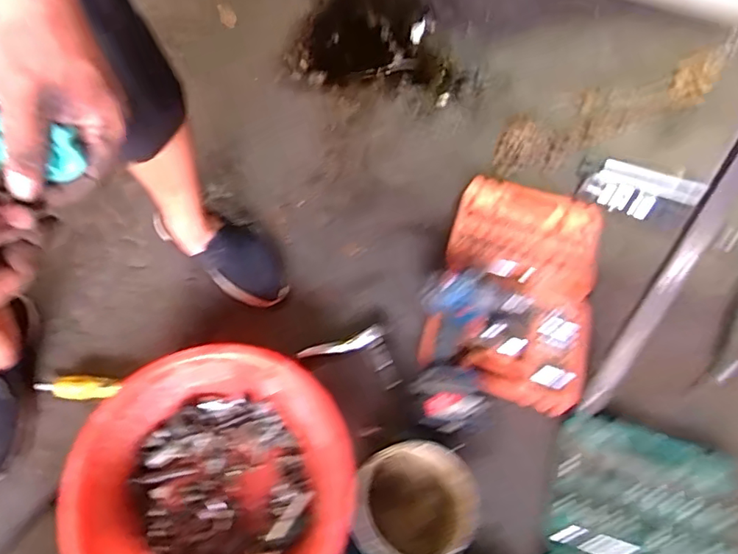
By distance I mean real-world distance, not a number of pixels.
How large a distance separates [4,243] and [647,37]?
55.67 inches

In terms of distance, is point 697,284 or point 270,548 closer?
point 270,548

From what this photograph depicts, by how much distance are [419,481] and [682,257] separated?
0.490m

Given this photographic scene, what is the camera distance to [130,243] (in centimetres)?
96.8

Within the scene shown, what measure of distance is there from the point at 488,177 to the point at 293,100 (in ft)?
1.545

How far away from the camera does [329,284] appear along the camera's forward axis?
99.2cm

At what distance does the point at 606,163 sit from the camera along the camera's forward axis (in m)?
1.133

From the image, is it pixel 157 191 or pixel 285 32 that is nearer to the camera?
pixel 157 191

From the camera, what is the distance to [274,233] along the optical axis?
1.004 meters

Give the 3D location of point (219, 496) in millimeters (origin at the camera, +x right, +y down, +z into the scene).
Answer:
(-222, 323, 785)

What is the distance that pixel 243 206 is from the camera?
40.47 inches

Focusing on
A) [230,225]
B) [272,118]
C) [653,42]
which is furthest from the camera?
[653,42]

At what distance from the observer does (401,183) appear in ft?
3.569

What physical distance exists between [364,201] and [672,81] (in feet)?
2.577

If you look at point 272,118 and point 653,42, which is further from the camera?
point 653,42

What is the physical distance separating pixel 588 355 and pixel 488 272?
210 mm

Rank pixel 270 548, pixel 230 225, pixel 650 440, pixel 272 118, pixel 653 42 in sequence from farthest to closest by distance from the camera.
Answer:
pixel 653 42 > pixel 272 118 > pixel 230 225 > pixel 650 440 > pixel 270 548

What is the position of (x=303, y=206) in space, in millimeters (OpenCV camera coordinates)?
(-132, -140, 1049)

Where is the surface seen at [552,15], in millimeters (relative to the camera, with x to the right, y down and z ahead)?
(466, -671, 1394)

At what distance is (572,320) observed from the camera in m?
0.928

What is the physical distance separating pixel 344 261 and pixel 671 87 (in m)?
0.882

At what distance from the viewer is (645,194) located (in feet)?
3.525

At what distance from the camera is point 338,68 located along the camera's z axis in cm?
124.1
